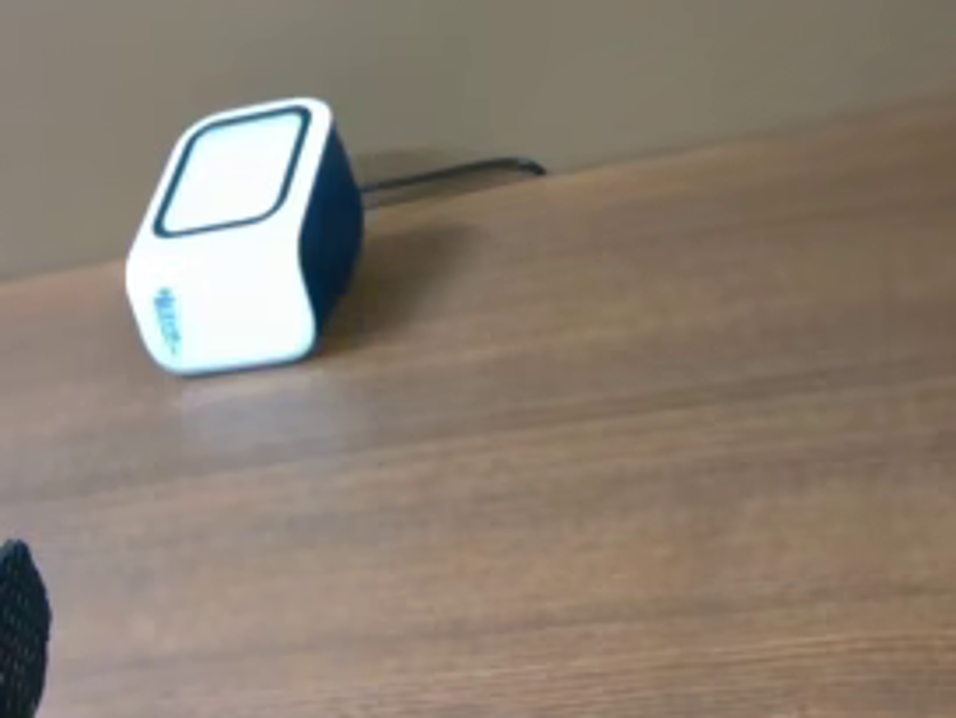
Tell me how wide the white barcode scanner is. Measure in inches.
4.4 in

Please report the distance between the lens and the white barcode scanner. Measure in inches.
20.1 in

